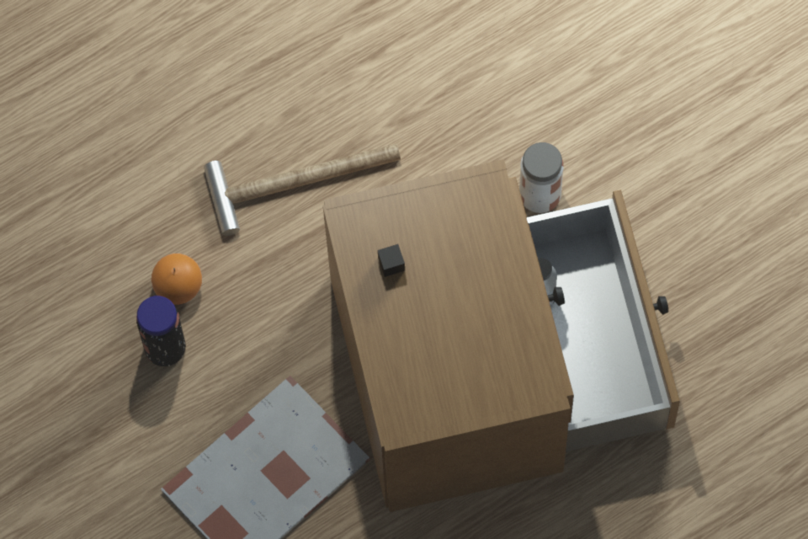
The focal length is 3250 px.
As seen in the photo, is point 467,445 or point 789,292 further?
point 789,292

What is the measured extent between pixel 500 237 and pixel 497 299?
0.091 meters

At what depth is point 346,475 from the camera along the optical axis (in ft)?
15.233

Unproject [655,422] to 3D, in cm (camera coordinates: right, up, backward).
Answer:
(35.6, -21.7, -461.1)

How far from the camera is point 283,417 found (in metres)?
4.674

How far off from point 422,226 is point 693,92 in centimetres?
59.9

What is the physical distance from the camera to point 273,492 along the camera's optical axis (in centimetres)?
463.6

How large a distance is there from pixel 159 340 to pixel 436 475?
1.445 ft

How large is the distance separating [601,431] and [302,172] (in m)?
0.599

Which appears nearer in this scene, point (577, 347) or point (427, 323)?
point (427, 323)

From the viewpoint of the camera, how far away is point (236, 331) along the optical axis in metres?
4.730

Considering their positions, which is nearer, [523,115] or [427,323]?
[427,323]

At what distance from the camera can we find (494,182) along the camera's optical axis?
448.0 centimetres

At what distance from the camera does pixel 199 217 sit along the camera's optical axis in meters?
4.791

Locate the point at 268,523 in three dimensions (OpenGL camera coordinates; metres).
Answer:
(-0.192, -0.361, -4.620)

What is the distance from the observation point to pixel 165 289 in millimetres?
4693

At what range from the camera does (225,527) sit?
461.9cm
